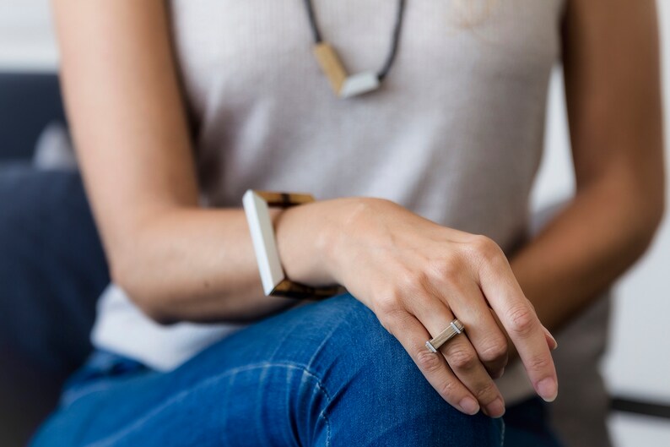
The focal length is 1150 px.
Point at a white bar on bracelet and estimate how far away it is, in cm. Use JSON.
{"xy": [263, 241], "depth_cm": 78.0}
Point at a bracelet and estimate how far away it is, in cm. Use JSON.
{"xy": [269, 245], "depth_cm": 78.5}
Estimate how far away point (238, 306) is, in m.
0.839
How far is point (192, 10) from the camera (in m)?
0.903
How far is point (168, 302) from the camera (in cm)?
86.3
